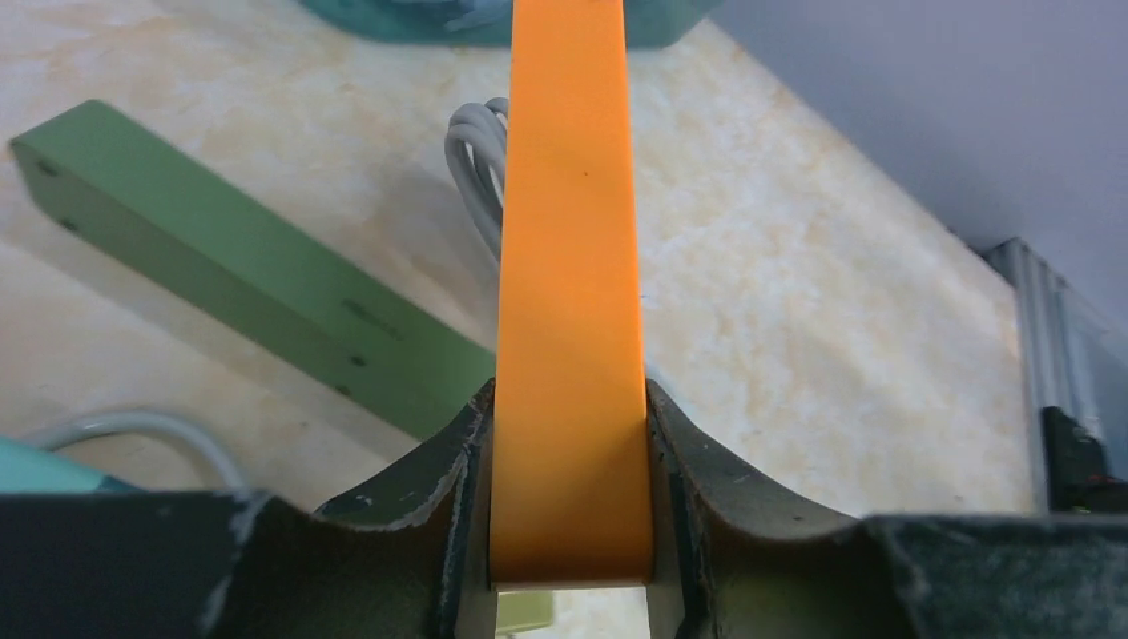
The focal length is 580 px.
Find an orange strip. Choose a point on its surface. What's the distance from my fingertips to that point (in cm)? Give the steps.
Where the fingertips would meet: pixel (573, 394), depth ≈ 14.9 cm
Orange strip: pixel (569, 509), depth ≈ 10.5 cm
Ahead = object depth − fingertip depth = 10.5 − 14.9 = -4.4 cm
Right of the fingertips ≈ -0.1 cm
Down from the fingertips ≈ 1.5 cm
Distance = √(ahead² + right² + down²) = √((-4.4)² + (-0.1)² + 1.5²) = 4.6 cm
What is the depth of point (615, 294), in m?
0.125
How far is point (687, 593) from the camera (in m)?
0.080
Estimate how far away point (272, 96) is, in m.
0.267
